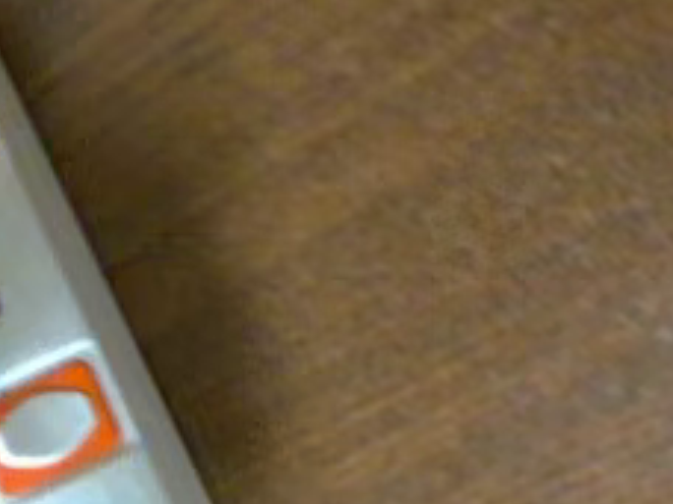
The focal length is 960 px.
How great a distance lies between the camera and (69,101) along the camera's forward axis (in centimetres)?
18.5

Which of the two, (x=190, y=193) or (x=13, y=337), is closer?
(x=13, y=337)

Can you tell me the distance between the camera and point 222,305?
17.4cm

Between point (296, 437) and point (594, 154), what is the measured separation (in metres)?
0.068

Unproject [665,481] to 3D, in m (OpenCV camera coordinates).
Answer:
(0.048, 0.035, 0.158)

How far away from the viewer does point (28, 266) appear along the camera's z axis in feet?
0.510

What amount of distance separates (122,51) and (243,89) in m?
0.026

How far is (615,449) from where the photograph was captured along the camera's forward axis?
16.0 centimetres

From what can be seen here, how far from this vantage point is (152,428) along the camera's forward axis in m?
0.157

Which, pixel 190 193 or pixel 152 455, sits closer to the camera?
pixel 152 455

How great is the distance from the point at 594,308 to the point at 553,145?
0.027 m

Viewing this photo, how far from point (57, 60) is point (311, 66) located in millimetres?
52

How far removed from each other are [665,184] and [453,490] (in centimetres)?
5.9

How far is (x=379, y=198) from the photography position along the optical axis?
0.561 ft

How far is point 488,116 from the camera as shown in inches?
6.65

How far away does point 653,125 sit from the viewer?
0.164m

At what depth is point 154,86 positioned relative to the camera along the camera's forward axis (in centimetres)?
18.2

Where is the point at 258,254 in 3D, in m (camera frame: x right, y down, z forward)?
(-0.015, 0.001, 0.174)

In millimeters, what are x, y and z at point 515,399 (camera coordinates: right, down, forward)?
(28, 24, 163)

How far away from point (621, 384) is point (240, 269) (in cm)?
6.5

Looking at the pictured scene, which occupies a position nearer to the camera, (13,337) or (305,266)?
(13,337)
